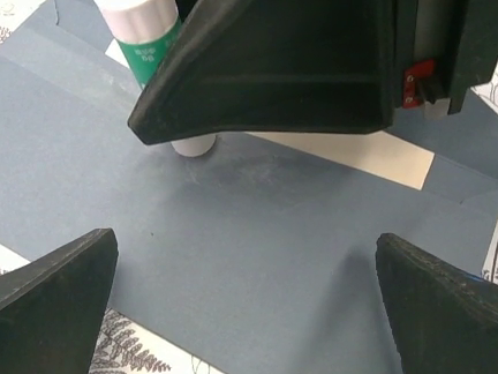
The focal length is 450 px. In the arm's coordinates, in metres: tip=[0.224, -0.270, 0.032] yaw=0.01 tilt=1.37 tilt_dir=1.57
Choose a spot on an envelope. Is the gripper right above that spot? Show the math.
Envelope: at (247, 240)
Going straight down, the gripper lands at: (243, 254)
Offset right in the image ~ 0.001 m
Offset up in the image ~ 0.005 m
Image right, in the arm's axes = (cos(yaw), sin(yaw)) = (cos(0.01), sin(0.01)) = (1.000, 0.010)
Image up, in the arm's axes = (-sin(yaw), cos(yaw)) = (-0.010, 1.000)
Move = offset right * image right + offset up * image up = 0.001 * (1.000, 0.010) + 0.005 * (-0.010, 1.000) = (0.001, 0.005) m
New position = tip + move = (0.224, -0.270) + (0.001, 0.005) = (0.225, -0.265) m
Length of the move = sqrt(0.001**2 + 0.005**2) = 0.005 m
Lined up (within 0.02 m)? 0.005 < 0.02, so yes
